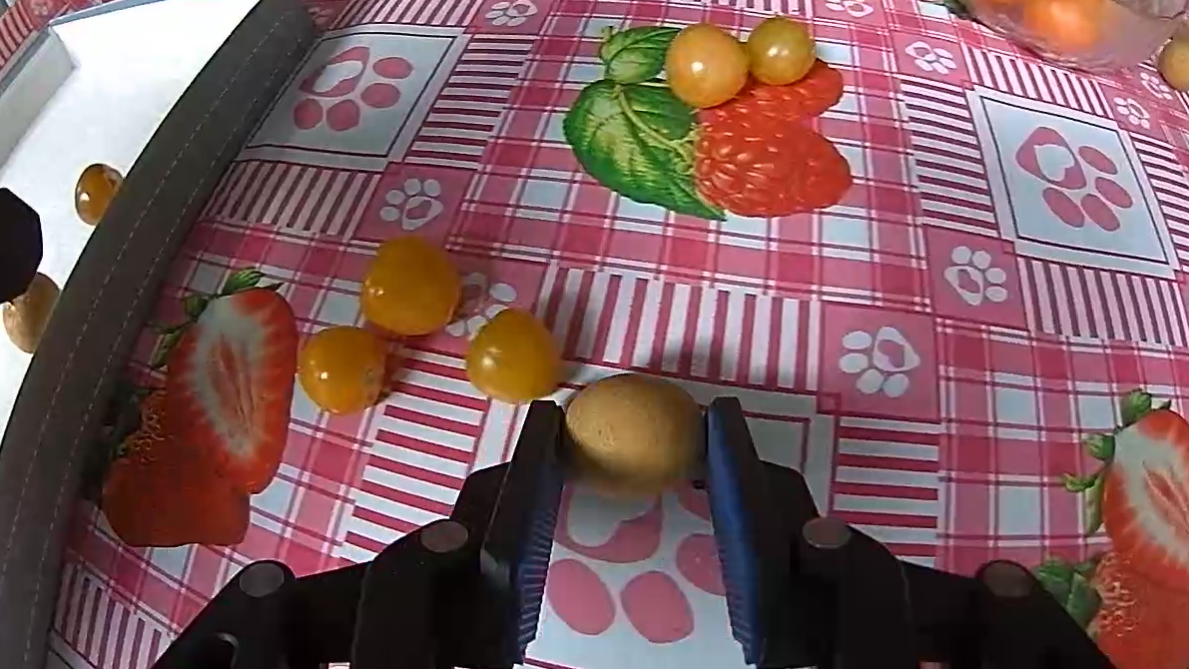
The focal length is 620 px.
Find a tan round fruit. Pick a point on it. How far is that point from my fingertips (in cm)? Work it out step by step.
Where the fingertips would meet: at (634, 435), depth ≈ 12.9 cm
Tan round fruit: at (633, 432), depth ≈ 10.6 cm
Forward = object depth - fingertip depth = 10.6 - 12.9 = -2.3 cm
Right of the fingertips ≈ 0.0 cm
Down from the fingertips ≈ -0.7 cm
Distance = √(forward² + right² + down²) = √((-2.3)² + 0.0² + (-0.7)²) = 2.4 cm
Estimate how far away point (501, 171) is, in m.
0.172
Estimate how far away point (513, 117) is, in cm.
18.3
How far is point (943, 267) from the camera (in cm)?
14.7
